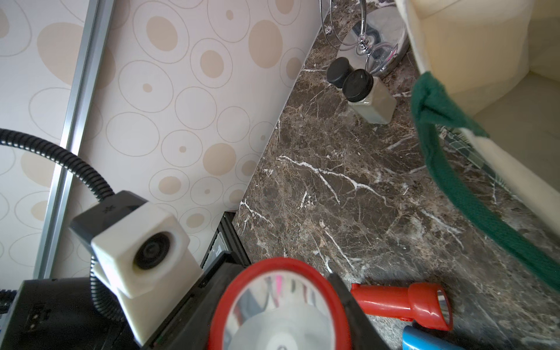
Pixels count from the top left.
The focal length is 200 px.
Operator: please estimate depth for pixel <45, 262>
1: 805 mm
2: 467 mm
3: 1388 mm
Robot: 2
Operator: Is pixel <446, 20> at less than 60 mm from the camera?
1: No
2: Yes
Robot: 1
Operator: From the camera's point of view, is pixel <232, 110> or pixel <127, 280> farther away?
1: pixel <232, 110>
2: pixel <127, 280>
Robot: 1
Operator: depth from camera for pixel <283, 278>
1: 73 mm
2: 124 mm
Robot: 1
